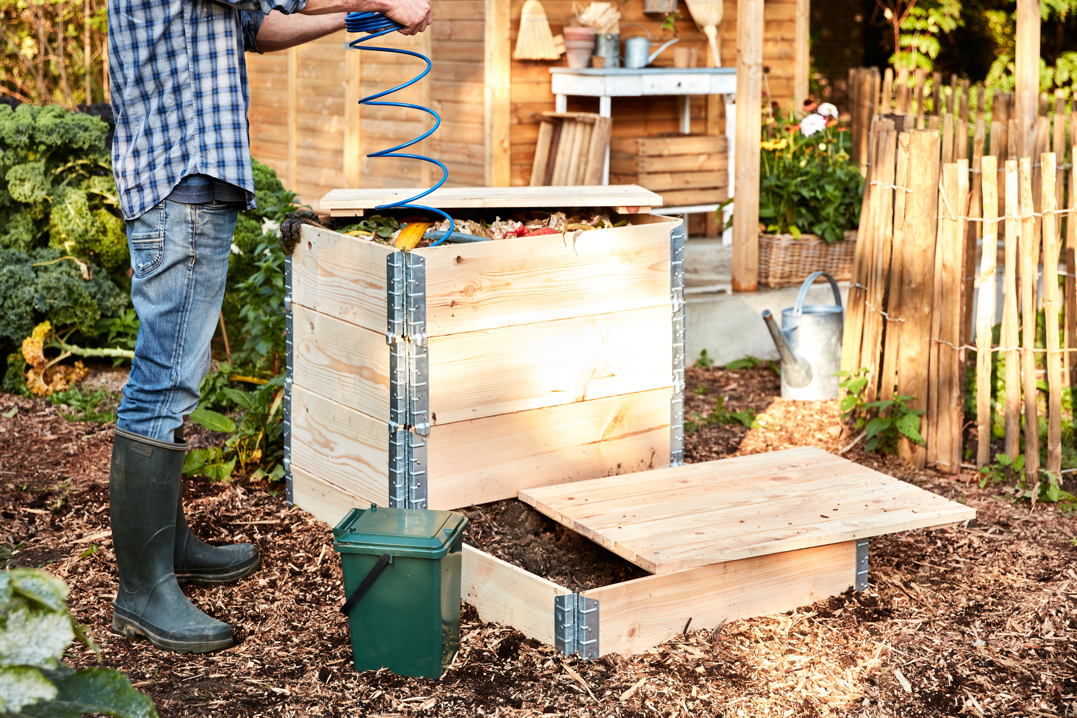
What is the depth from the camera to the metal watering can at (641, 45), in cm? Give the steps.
Edge pixels: (625, 40), (678, 40)
Real span parallel to the image plane ≈ 31.8 cm
Span in the image = 678 - 625 = 53 px
Focal length ≈ 1090 px
Distance from the camera = focal length * real span / span in the image = 1090 * 31.8 / 53 = 654.0 cm
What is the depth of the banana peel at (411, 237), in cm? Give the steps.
Edge pixels: (418, 221), (401, 249)
Real span parallel to the image plane ≈ 9.9 cm
Span in the image = sqrt((418 - 401)^2 + (249 - 221)^2) = 33 px
Distance from the camera = focal length * real span / span in the image = 1090 * 9.9 / 33 = 327.0 cm
